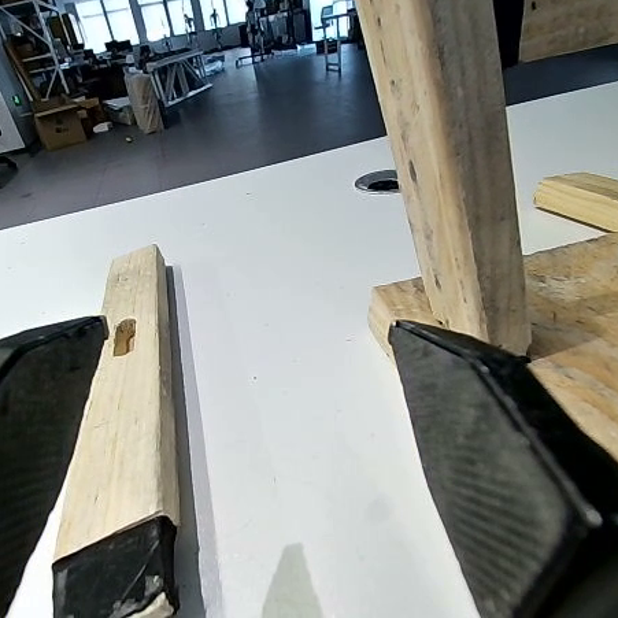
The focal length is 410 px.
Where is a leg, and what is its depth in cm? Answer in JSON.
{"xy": [426, 8], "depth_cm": 9.6}
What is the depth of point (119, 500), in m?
0.14
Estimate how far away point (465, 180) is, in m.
0.12
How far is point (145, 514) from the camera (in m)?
0.13
